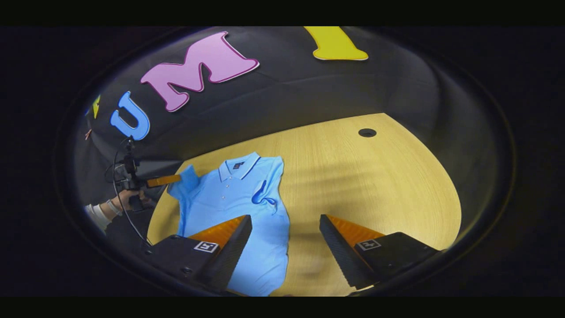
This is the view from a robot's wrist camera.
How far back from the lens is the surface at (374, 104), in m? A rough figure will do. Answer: 0.45 m or so.
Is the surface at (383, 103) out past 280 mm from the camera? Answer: yes
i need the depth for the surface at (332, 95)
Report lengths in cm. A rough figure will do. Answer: 43 cm, roughly.
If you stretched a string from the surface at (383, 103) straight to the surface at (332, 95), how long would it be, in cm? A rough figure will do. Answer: That's roughly 25 cm.
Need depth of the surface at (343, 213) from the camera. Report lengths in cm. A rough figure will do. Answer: About 26 cm.
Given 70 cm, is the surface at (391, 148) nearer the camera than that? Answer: yes
